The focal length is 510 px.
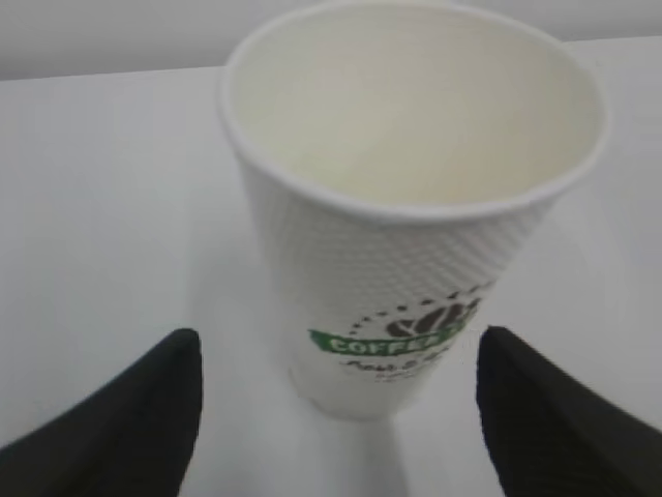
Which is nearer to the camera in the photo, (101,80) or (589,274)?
(589,274)

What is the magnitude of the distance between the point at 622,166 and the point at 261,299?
207 millimetres

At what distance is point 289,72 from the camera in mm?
135

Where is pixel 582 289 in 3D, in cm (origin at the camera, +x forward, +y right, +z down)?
(22.0, 10.7, 2.4)

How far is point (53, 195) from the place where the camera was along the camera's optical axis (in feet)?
0.776

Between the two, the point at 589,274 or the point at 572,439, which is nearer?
the point at 572,439

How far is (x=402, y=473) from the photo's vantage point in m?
0.167

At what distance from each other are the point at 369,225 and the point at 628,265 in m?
0.190

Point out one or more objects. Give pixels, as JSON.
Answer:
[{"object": "paper cup", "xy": [414, 198]}]

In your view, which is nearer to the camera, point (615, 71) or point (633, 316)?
point (633, 316)

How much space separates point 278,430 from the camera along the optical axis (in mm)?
173

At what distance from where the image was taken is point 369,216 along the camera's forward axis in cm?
8.5

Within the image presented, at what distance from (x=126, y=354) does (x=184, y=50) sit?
0.839 ft

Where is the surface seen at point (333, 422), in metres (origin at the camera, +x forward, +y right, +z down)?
(0.177, 0.000, 0.065)

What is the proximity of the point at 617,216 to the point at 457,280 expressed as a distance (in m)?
0.182

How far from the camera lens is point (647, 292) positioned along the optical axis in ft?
0.719

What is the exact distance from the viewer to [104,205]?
237mm

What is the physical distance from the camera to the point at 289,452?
168mm
